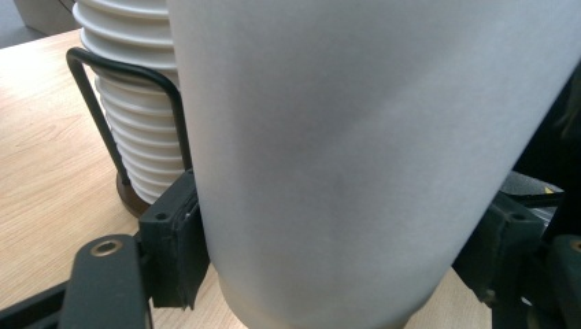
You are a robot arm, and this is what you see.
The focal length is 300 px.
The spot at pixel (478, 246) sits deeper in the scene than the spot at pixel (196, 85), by 1.0 inches.
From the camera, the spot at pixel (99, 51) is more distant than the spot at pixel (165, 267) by 3.1 inches.
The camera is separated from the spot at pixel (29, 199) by 9.0 inches.
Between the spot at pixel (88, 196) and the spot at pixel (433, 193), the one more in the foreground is the spot at pixel (433, 193).
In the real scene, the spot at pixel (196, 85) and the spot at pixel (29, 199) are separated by 10.3 inches, point to point.
